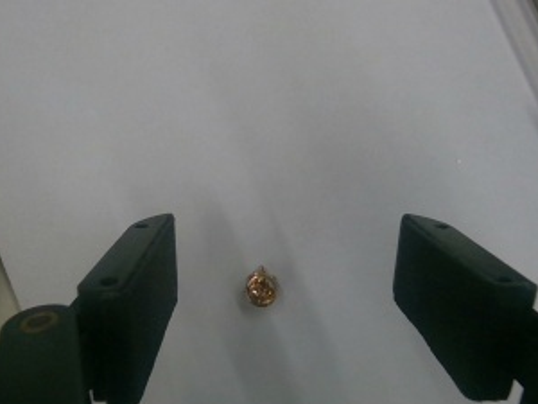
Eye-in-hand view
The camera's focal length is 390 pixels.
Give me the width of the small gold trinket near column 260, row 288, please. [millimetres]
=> 12 millimetres or so.
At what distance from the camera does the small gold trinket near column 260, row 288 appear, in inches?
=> I'd estimate 5.5 inches.
